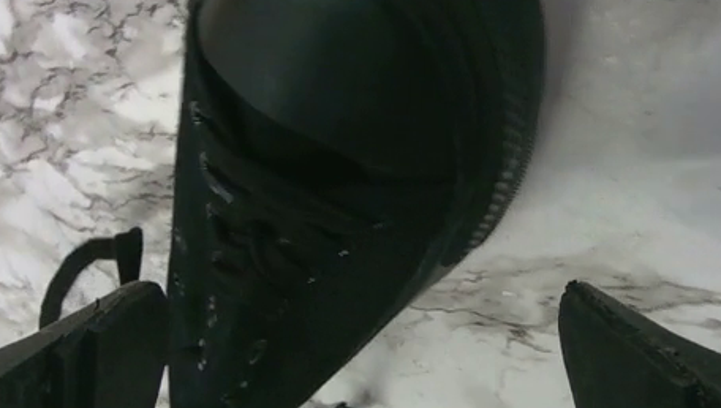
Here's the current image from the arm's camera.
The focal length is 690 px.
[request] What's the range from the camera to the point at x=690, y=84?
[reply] 14.7 cm or so.
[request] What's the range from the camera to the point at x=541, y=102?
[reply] 16.6 cm or so.
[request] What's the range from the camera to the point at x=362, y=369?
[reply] 29.0 cm or so.
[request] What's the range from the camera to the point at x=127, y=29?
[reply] 22.1 cm or so.
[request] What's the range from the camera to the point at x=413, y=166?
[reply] 13.1 cm or so.
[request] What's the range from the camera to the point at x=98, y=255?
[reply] 31.8 cm or so.
